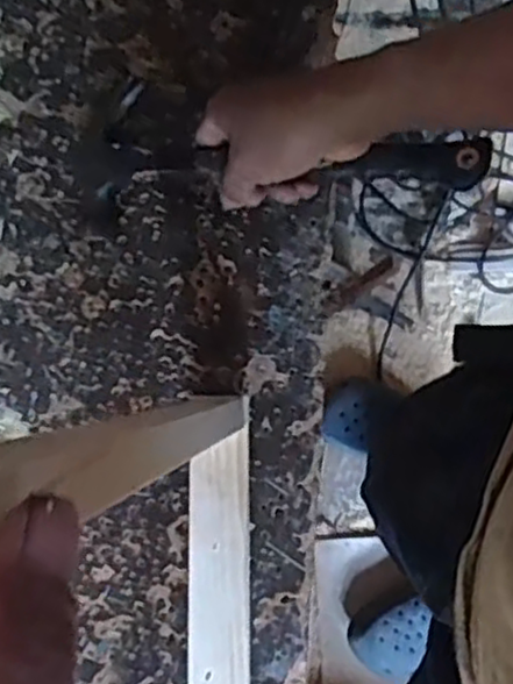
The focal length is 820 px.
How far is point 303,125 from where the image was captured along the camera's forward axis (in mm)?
464

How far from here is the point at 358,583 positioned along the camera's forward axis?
1.281 m

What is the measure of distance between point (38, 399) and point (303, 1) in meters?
0.352

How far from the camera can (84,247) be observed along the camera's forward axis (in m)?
0.592

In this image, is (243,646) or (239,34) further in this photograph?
(239,34)

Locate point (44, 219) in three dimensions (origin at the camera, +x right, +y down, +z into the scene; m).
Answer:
(-0.154, -0.089, 0.600)

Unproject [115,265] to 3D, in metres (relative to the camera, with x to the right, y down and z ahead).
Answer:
(-0.100, -0.054, 0.589)

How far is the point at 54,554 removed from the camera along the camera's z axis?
0.134m

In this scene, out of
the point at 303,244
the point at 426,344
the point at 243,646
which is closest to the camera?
the point at 243,646

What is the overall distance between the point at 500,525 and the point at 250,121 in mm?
267

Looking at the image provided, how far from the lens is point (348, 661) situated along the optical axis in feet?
4.076

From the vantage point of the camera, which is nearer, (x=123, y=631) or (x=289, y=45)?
(x=123, y=631)

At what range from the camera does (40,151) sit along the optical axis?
60.7 cm

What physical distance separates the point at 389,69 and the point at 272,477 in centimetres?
27.8

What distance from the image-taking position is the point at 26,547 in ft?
0.431

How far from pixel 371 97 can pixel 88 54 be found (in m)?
0.281

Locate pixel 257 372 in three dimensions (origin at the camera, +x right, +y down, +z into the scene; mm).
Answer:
(1, 22, 570)

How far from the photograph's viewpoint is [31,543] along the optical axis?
0.434 feet

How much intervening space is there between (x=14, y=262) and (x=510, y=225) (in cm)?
98.0

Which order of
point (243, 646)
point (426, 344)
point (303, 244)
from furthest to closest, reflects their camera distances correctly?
point (426, 344)
point (303, 244)
point (243, 646)

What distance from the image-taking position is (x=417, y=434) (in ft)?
2.111

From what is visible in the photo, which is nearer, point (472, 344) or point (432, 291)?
point (472, 344)

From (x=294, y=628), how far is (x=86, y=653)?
0.457ft
